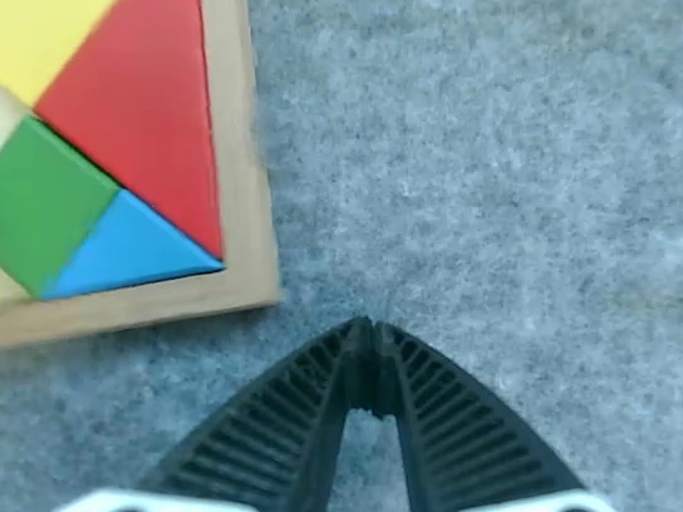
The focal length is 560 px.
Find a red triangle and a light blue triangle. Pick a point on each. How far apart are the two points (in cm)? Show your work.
Red triangle: pixel (129, 101), depth ≈ 14.7 cm
Light blue triangle: pixel (132, 249), depth ≈ 14.1 cm
Gap across the image ≈ 3.8 cm
Depth gap = 14.7 − 14.1 = 0.6 cm
Straight-line distance = √(gap across the image² + depth gap²) = √(3.8² + 0.6²) = 3.8 cm
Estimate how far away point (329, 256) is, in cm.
14.3
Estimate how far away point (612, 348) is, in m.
0.13
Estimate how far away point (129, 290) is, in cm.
14.0
